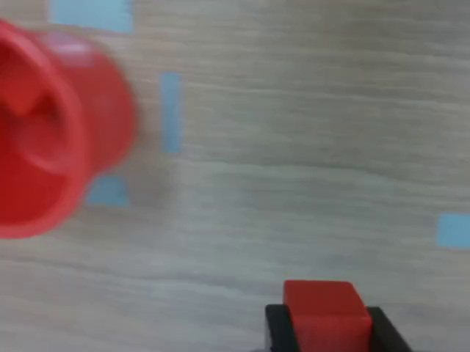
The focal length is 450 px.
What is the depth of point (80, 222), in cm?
27.6
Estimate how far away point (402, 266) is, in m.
0.247
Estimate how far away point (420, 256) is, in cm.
24.3
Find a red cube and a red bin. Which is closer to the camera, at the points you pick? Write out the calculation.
Red cube: pixel (332, 322), depth ≈ 14.2 cm
Red bin: pixel (67, 106), depth ≈ 17.1 cm
Compare the depths: 14.2 < 17.1
Closer to the camera: red cube
